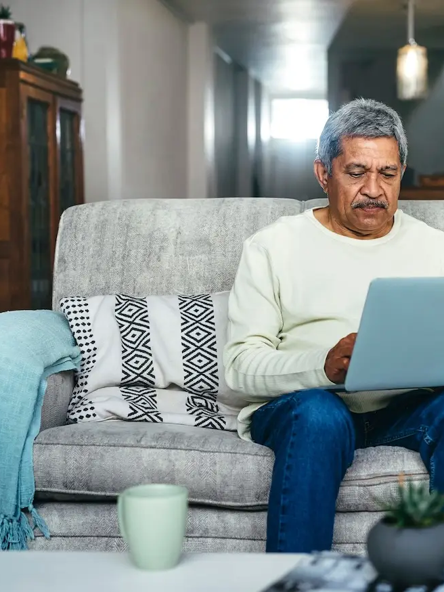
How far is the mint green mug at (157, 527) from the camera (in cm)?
102.1
